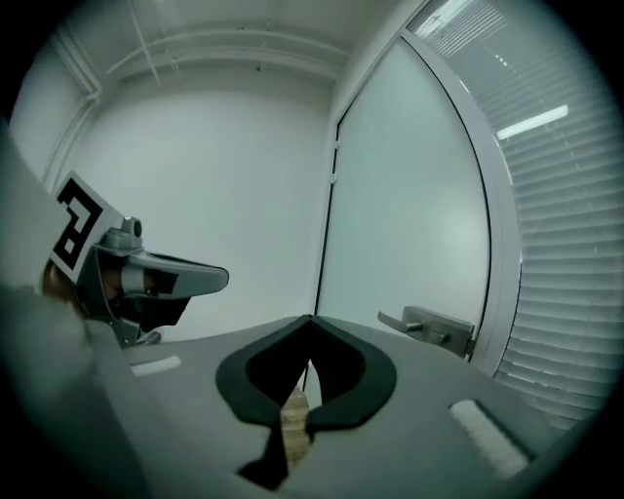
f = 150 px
[request] Which lies at the greater depth: the point at (364, 128) or the point at (322, 259)?
[reply] the point at (322, 259)
[request] So how far away from us is the point at (285, 164) in this picture? Report lengths in centimetres. A rough figure will do. Spell it out.
[reply] one hundred eleven centimetres
[request] which of the point at (444, 227) and the point at (301, 118) does the camera see from farther away
[reply] the point at (301, 118)
[request] What's the depth to the point at (387, 295)? Report lengths in centimetres. A rough figure will do. Spell it out.
[reply] forty centimetres
[request] In this picture, how far from the camera is the point at (285, 219)? Report lengths in centimetres. A rough figure will do. Spell it out.
[reply] one hundred eleven centimetres
